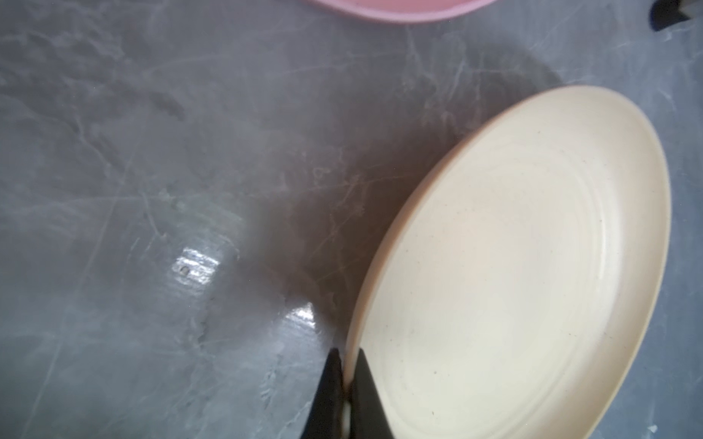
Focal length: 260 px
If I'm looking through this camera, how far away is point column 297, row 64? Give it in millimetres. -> It's roughly 109 millimetres from the lens.
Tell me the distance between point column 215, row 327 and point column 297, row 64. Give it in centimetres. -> roughly 11.7 centimetres
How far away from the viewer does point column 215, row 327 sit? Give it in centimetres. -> Depth: 11.8 centimetres.
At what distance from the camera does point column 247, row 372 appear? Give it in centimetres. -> 12.6 centimetres from the camera.
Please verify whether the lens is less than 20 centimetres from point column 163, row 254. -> yes
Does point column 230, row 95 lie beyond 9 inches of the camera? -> no
